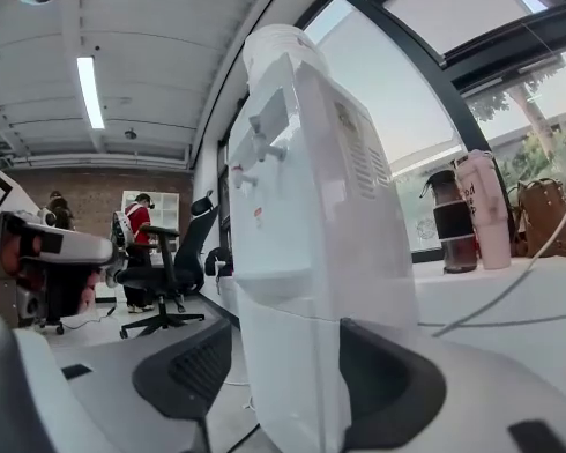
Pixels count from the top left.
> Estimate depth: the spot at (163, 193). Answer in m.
approximately 2.918 meters
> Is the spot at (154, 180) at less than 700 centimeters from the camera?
yes
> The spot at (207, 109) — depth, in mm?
approximately 2169 millimeters
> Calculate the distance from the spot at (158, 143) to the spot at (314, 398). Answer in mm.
approximately 4066 millimeters
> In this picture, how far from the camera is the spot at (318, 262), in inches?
approximately 7.2 inches
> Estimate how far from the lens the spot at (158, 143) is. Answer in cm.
approximately 283.0 centimeters
